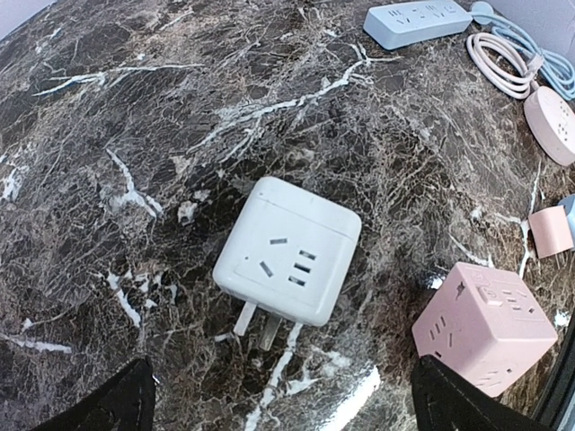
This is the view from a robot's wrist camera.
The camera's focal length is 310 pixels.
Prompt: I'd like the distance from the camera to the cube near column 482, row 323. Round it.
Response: 12 cm

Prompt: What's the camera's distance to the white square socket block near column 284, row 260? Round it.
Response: 13 cm

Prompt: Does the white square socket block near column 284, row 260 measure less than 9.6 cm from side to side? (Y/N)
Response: Y

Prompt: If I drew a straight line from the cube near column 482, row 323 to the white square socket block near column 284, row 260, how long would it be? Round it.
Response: 10 cm

